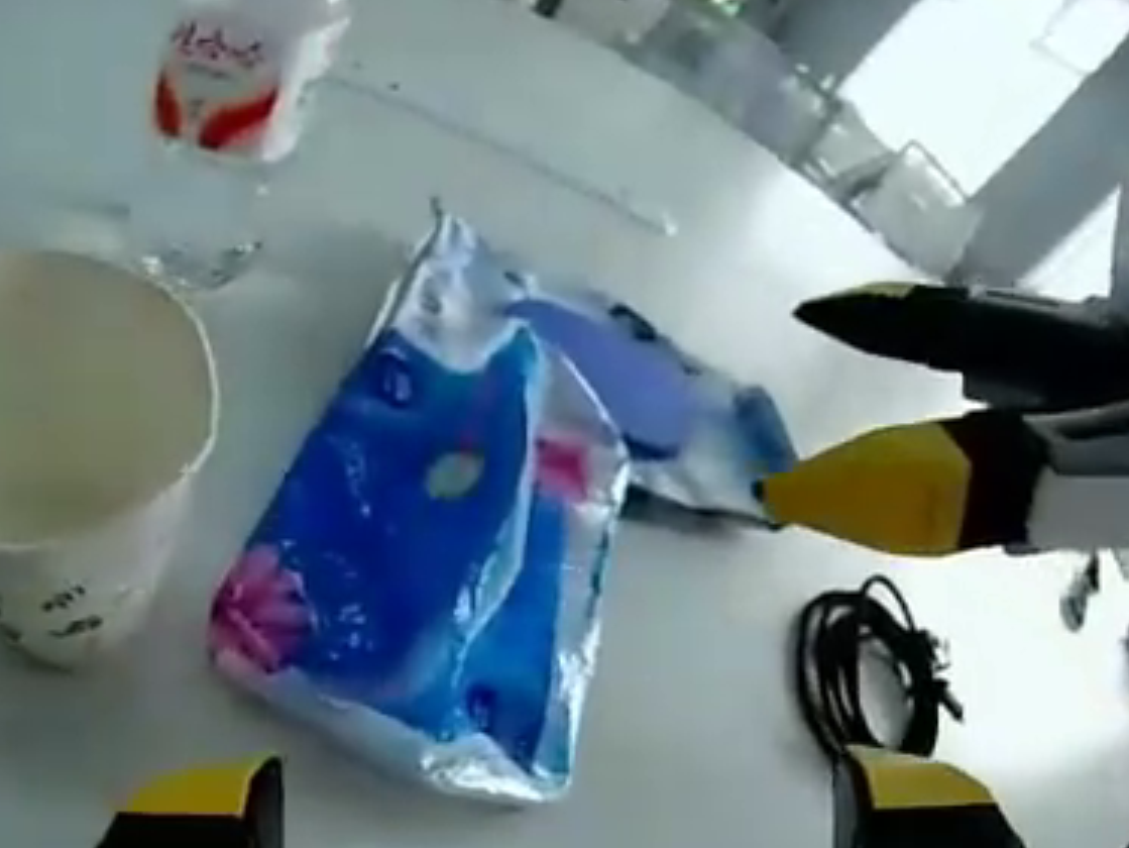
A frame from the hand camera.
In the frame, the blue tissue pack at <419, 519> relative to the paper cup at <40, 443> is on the right.
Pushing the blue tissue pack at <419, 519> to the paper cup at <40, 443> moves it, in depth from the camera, closer
